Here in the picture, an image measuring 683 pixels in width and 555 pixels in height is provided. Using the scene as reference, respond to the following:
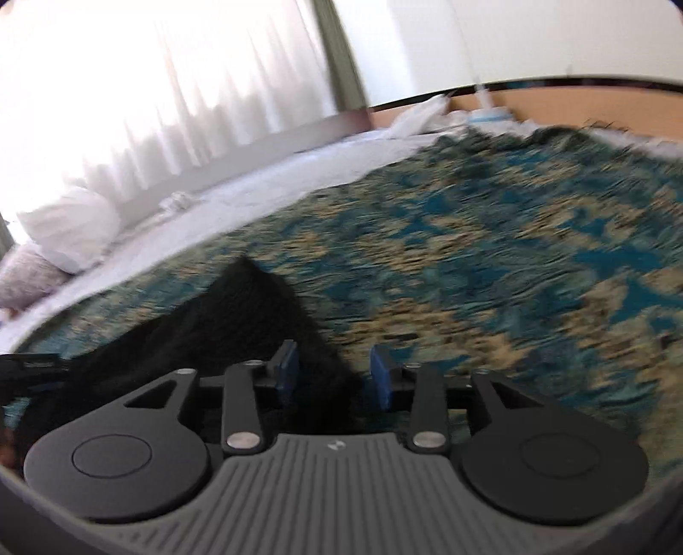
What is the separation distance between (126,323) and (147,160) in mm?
1384

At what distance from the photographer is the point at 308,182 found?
2.411 ft

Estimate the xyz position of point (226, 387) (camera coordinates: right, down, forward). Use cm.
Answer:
(-3.0, 3.1, 7.6)

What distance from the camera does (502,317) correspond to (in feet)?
0.57

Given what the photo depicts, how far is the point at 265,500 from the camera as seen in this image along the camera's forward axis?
0.133ft

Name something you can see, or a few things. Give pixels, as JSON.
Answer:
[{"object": "pants", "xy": [239, 307]}]

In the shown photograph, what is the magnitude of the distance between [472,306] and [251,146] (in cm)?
160.7

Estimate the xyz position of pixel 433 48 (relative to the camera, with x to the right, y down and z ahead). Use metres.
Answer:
(0.351, -0.825, 0.930)

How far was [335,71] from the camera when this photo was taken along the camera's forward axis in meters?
1.54

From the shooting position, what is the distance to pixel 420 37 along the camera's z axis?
0.95m

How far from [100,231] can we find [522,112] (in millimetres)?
1529

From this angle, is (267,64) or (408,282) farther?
(267,64)

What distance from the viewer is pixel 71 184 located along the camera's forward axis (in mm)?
1200

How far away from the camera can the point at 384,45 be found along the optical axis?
1149 millimetres

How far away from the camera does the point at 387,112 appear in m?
1.43

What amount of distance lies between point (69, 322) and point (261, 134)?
1395 millimetres

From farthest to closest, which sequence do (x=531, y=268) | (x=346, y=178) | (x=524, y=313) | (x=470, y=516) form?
1. (x=346, y=178)
2. (x=531, y=268)
3. (x=524, y=313)
4. (x=470, y=516)

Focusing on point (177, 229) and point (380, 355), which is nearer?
point (380, 355)
